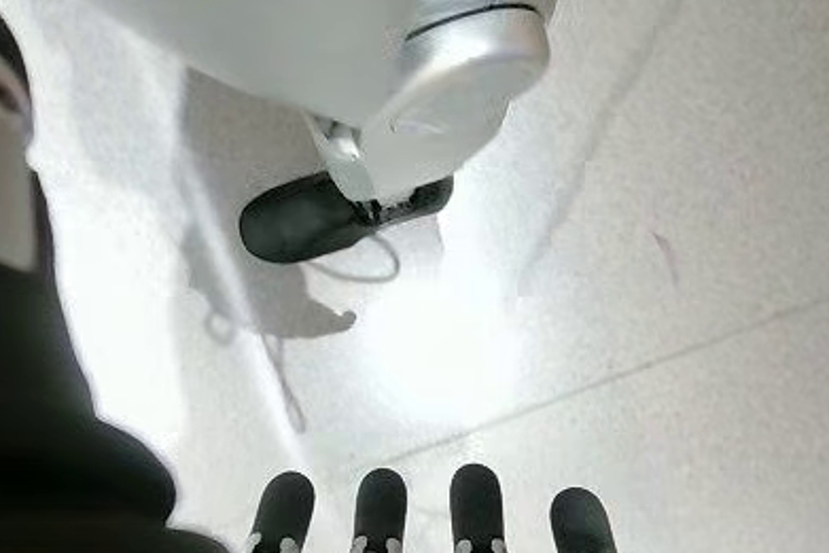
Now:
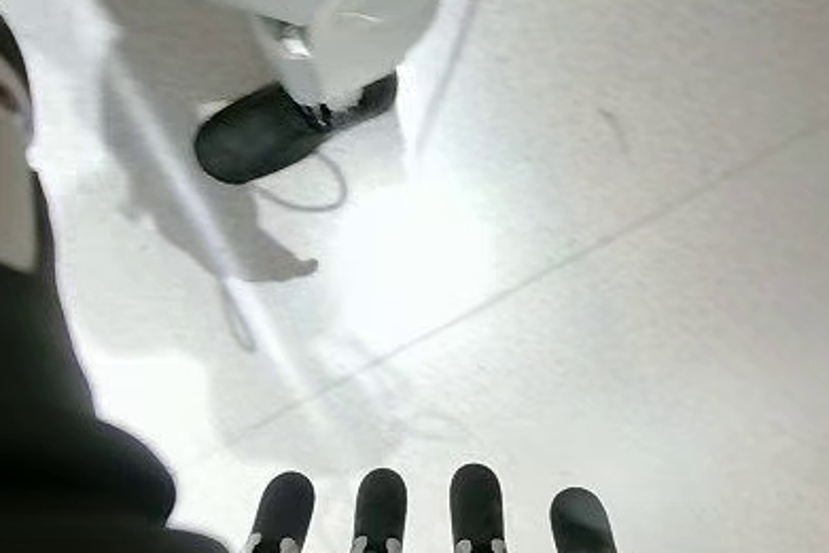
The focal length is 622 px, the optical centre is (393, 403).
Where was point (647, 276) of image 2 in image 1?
[687, 408]
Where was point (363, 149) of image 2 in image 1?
[408, 245]
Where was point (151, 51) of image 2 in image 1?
[209, 123]
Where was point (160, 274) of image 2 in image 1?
[179, 339]
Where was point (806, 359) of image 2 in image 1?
out of view
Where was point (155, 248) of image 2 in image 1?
[179, 313]
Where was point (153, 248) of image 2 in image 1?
[177, 313]
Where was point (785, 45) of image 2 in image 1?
out of view
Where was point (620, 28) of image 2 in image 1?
[680, 159]
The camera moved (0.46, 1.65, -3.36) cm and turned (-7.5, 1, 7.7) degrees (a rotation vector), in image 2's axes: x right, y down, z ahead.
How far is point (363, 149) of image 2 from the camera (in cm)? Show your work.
Same point in image 1: (408, 245)
Lens distortion: small
Without the rotation = (408, 245) rotated by (7.5, -1, -7.7) degrees = (370, 155)
Disparity in x = 370 - 363 = 7 px, too small to triangulate
Depth by eye ≈ 51.6 cm
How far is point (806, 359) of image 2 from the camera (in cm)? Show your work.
Same point in image 1: out of view, so can't triangulate
Depth by eye ≈ 58.0 cm
